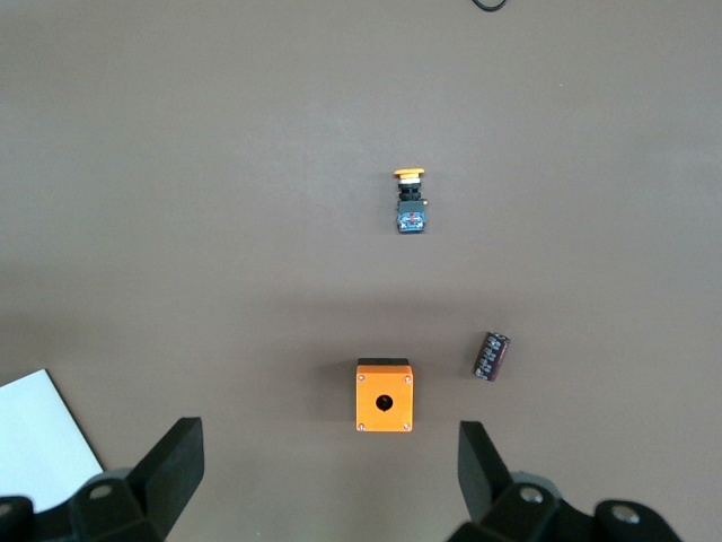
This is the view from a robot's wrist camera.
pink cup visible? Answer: no
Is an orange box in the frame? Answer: yes
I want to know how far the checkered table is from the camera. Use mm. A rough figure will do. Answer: not found
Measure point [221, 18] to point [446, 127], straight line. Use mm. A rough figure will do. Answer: 322 mm
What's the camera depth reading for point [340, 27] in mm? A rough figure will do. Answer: 556 mm
